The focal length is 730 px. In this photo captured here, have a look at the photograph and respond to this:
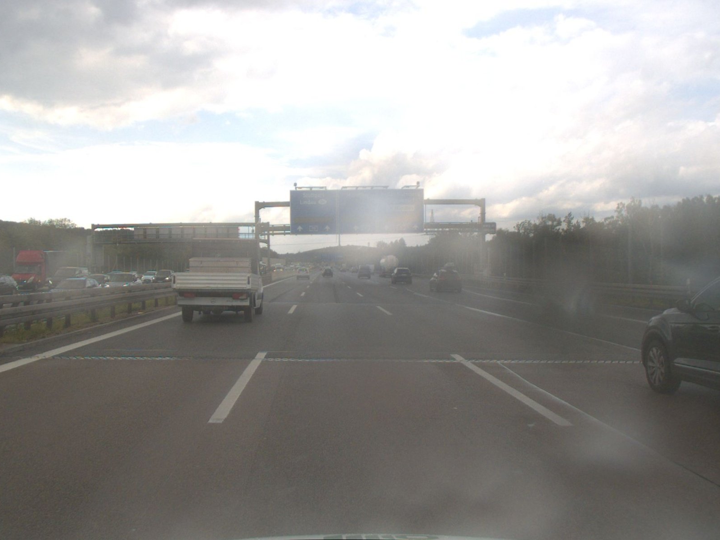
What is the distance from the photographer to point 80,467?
538 centimetres

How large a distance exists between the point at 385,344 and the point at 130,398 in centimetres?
667

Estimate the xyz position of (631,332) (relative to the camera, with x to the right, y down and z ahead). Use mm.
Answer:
(6549, 1437, 17703)

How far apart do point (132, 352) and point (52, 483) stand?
25.1 feet

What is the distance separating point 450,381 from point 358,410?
2490 millimetres

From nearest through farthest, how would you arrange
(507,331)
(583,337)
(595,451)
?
1. (595,451)
2. (583,337)
3. (507,331)

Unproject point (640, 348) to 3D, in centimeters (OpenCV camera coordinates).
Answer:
(538, 145, 1409)

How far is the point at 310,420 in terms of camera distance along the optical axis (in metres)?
7.02

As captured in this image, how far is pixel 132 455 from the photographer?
569cm

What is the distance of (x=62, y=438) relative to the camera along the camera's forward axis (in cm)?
633

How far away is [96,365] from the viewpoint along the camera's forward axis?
10.9 m

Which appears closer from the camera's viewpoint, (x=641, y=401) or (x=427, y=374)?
(x=641, y=401)

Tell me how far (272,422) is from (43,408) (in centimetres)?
248

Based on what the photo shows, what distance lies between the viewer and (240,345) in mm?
13699

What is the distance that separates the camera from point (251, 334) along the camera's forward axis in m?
16.3

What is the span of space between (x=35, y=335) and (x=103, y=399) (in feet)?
24.4

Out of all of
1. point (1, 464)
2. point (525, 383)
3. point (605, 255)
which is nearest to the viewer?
point (1, 464)

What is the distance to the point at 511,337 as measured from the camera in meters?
16.2

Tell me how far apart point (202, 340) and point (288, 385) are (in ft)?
19.2

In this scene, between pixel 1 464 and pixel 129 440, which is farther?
pixel 129 440

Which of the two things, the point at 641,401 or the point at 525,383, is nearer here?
the point at 641,401

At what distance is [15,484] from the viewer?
5032 millimetres

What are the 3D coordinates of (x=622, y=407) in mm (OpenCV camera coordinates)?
(2873, 1439, 8031)
